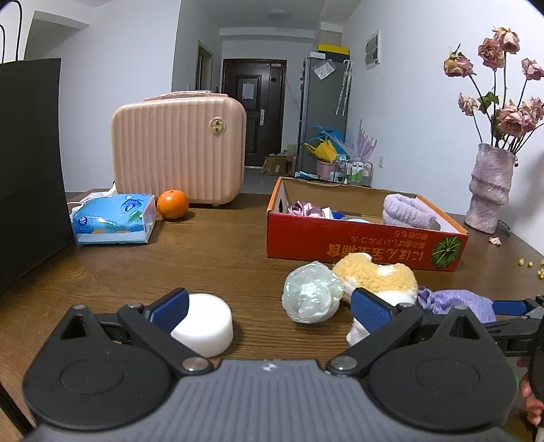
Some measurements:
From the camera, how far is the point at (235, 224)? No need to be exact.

48 centimetres

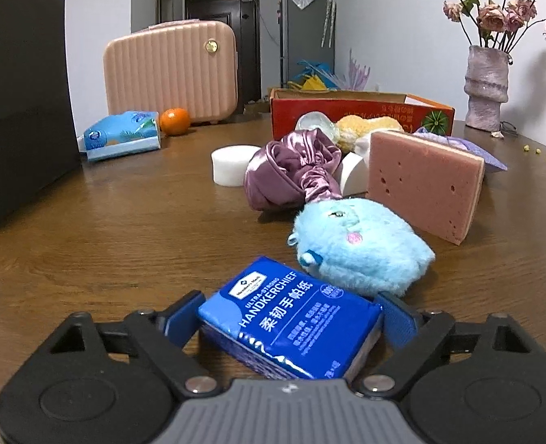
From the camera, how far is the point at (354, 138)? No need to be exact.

38 centimetres

